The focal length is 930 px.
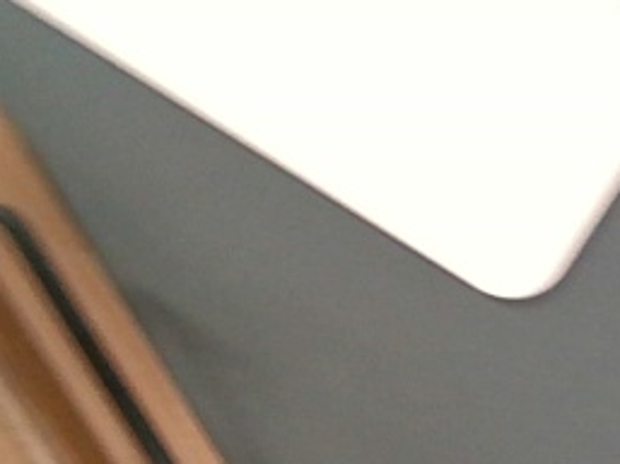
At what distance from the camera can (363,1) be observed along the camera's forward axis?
0.54 meters

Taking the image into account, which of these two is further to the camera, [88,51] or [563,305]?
[88,51]

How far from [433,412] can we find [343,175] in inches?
5.99

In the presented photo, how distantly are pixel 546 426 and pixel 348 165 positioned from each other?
0.20 meters

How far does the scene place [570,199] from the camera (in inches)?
20.82

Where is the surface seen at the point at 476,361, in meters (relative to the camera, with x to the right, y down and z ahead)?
(0.100, 0.078, 0.552)

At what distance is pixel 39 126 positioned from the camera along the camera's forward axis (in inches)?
23.15

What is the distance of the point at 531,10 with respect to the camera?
52.4cm

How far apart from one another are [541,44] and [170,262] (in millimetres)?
253

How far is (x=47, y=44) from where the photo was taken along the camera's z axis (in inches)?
22.89

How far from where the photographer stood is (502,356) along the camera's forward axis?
0.55 meters

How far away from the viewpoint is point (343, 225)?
55.9cm

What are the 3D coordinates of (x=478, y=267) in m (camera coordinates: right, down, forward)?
(0.100, 0.020, 0.543)

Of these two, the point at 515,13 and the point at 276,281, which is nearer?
the point at 515,13

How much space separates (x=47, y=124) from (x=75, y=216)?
0.180 ft

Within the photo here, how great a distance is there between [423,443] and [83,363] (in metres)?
0.20

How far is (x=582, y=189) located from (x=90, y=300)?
0.29 meters

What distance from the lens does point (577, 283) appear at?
1.757ft

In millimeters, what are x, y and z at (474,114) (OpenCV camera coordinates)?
(95, -68, 535)

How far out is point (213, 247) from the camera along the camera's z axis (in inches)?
22.69
